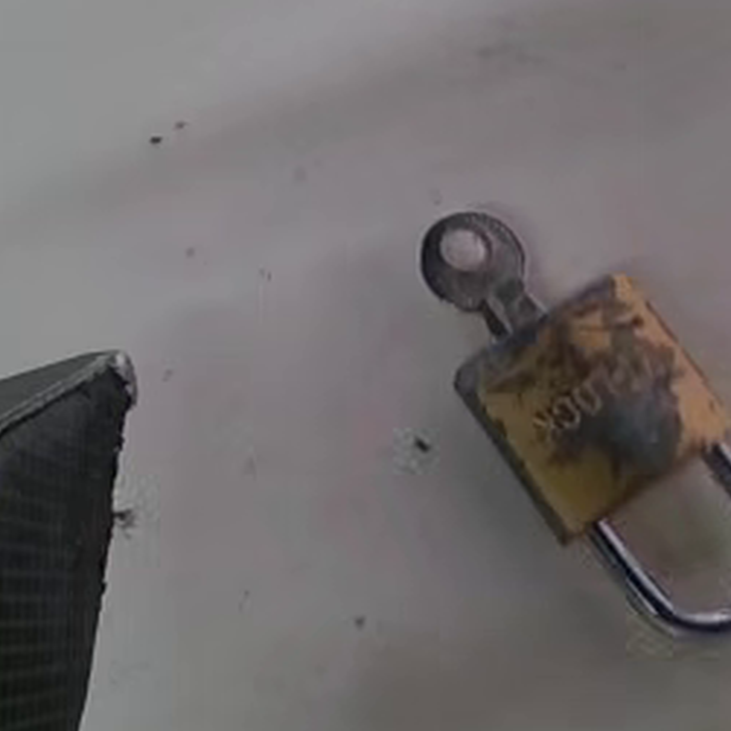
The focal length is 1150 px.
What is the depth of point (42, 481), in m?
0.08
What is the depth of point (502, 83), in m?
0.15
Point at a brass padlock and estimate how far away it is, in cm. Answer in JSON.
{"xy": [592, 400], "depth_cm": 12.4}
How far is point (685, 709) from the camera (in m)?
0.12
